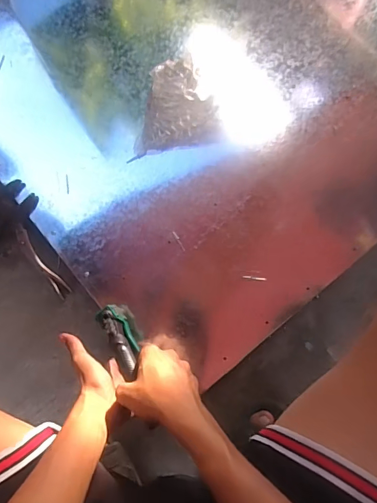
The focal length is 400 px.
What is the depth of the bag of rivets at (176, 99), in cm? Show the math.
Opposite edges: (183, 53), (183, 147)
Real span ≈ 16.1 cm
Span in the image = 147 − 53 = 94 px
Distance = focal length × real span / span in the image = 400 × 16.1 / 94 = 68.5 cm
